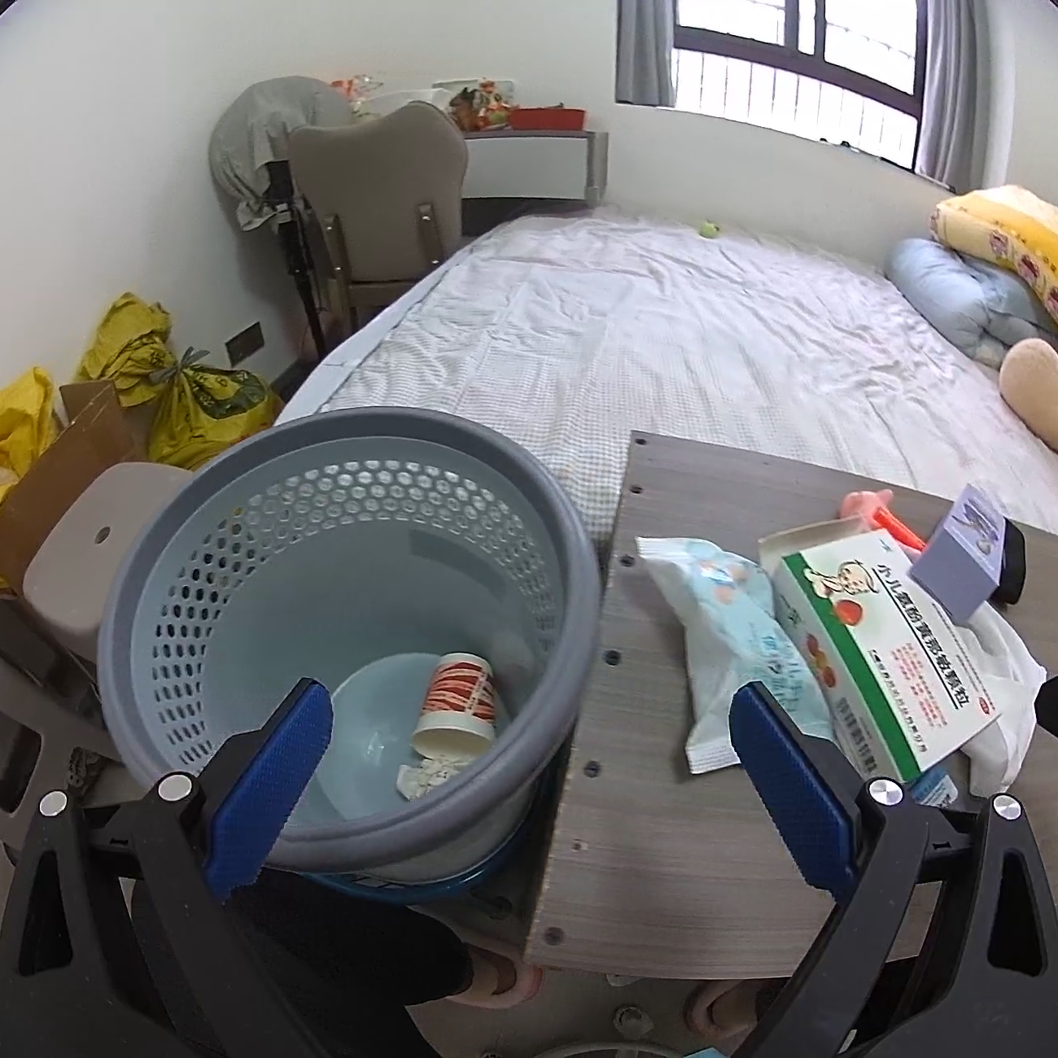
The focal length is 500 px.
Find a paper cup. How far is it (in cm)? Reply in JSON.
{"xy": [456, 725], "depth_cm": 36.5}
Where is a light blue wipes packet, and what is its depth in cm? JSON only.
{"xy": [719, 592], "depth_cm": 19.9}
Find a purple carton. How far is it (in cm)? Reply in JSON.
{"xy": [959, 567], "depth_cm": 17.9}
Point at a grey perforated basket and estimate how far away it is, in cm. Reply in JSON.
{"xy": [338, 541], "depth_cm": 35.9}
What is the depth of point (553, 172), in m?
1.04
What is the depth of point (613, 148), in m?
1.25
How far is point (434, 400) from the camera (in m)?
0.52
